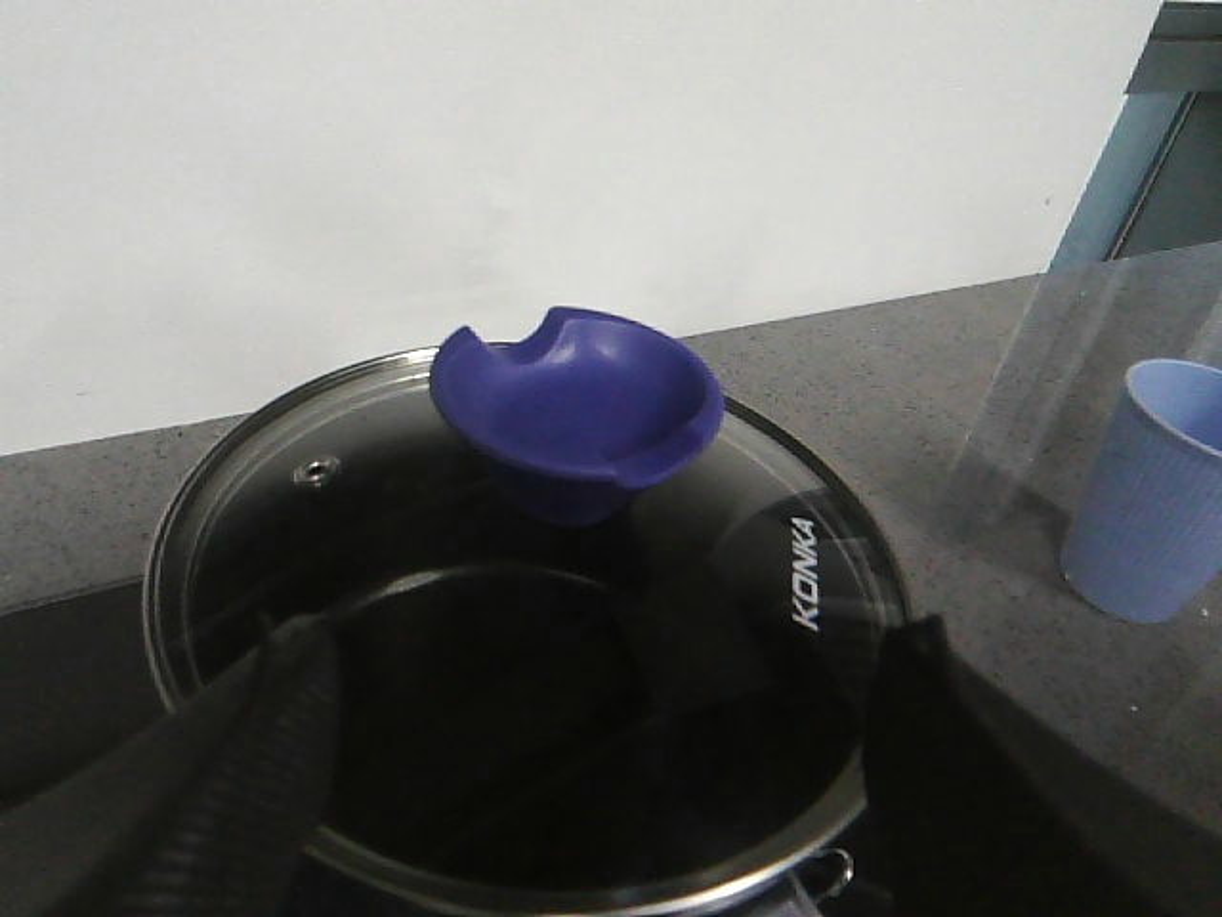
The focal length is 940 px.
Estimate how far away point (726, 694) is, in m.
0.186
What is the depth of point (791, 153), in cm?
55.9
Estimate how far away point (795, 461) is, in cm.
25.8
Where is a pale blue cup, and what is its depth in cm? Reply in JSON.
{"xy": [1142, 543], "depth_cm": 42.4}
